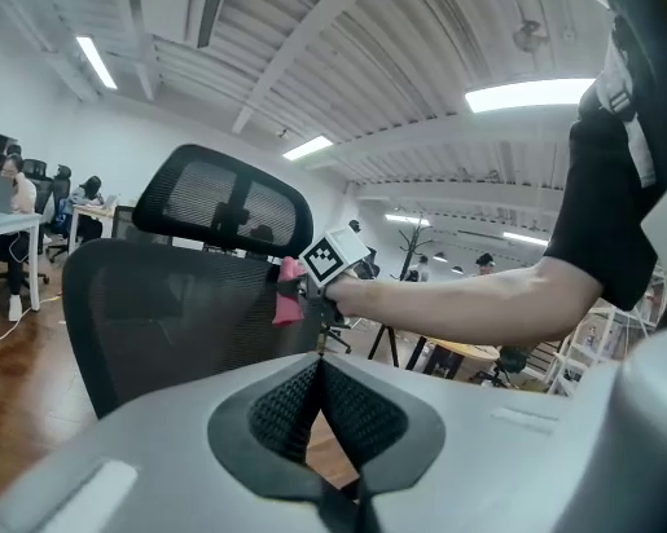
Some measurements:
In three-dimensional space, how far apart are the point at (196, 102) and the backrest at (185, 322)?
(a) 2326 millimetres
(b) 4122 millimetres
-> b
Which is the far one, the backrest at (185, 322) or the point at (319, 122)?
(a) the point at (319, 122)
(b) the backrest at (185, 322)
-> a
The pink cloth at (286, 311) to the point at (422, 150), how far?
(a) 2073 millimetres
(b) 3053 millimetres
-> b
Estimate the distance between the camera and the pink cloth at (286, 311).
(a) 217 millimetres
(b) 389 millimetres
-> b
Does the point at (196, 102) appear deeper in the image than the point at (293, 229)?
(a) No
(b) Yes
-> b
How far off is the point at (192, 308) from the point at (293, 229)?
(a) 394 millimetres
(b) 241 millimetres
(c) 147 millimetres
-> b
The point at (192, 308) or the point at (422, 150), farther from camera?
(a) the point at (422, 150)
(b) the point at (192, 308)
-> a
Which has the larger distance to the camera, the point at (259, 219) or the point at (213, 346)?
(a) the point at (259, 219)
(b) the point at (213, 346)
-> a
